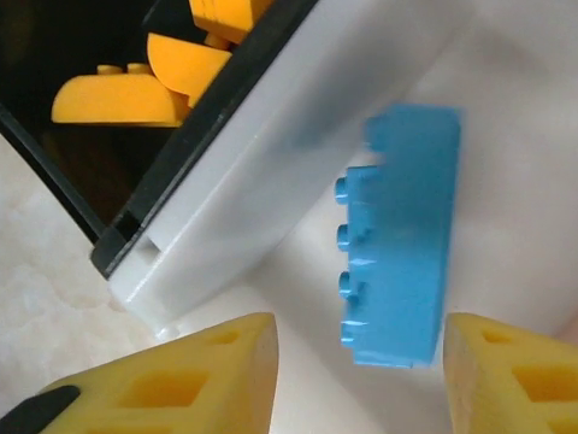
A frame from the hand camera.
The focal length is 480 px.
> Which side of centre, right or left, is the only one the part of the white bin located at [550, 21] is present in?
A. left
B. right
B
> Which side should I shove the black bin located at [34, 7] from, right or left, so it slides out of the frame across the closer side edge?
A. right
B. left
A
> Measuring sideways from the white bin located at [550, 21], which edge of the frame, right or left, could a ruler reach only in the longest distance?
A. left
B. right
A
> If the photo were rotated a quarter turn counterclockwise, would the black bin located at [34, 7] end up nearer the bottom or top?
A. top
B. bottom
B
